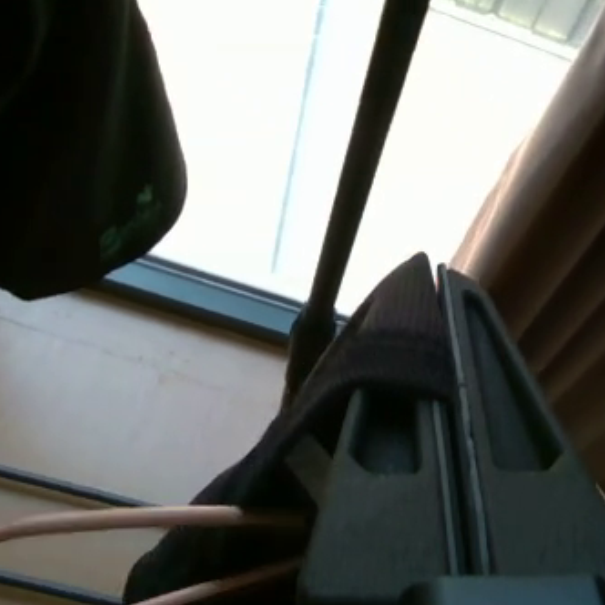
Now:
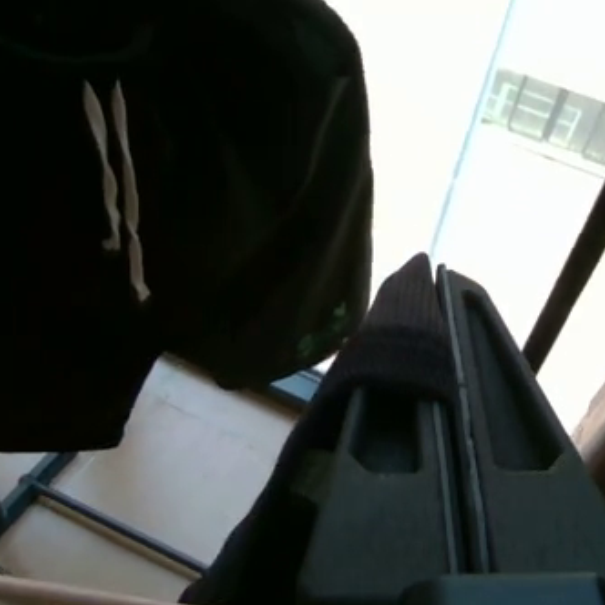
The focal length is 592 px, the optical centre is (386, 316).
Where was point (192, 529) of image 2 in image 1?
[52, 451]
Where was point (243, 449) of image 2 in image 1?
[100, 356]
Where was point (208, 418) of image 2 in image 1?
[51, 328]
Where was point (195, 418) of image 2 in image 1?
[36, 330]
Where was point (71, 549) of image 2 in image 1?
out of view
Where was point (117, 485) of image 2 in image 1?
out of view
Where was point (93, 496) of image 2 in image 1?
out of view
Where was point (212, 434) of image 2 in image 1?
[59, 345]
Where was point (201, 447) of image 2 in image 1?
[48, 361]
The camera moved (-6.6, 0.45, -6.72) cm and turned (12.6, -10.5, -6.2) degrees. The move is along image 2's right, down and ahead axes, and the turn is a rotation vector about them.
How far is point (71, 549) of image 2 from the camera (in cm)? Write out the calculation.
Same point in image 1: out of view, so can't triangulate
Estimated depth ≈ 113.0 cm
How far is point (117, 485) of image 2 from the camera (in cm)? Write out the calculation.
Same point in image 1: out of view, so can't triangulate
Estimated depth ≈ 123.2 cm
